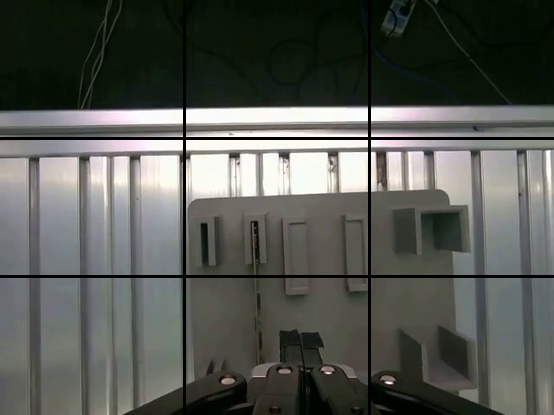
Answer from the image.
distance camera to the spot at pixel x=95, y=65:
109.6 cm
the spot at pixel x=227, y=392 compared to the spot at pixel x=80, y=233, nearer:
the spot at pixel x=227, y=392
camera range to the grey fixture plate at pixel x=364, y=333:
26.7 cm
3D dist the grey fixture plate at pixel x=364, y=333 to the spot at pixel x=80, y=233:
23.8 cm
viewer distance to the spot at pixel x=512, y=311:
28.0 cm
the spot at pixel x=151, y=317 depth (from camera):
27.0 cm
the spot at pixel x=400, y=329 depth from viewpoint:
26.7 cm
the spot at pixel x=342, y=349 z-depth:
26.6 cm
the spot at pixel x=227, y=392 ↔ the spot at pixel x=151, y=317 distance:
19.2 cm
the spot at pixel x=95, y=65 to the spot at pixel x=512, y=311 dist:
125.7 cm
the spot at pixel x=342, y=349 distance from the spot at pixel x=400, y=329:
4.8 cm
